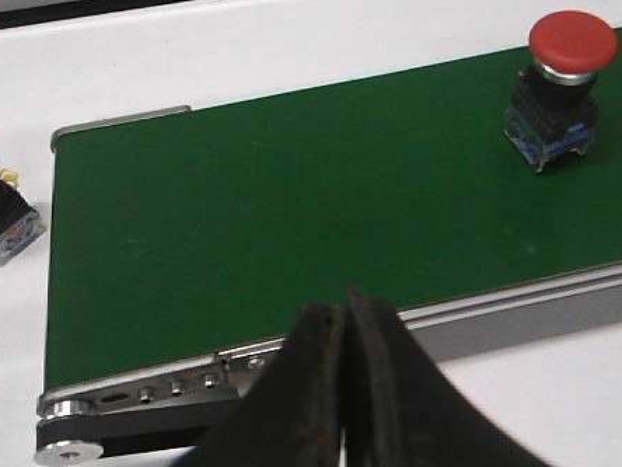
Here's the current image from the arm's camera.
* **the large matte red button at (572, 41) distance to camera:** 30.0 cm
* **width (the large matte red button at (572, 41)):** 3.7 cm
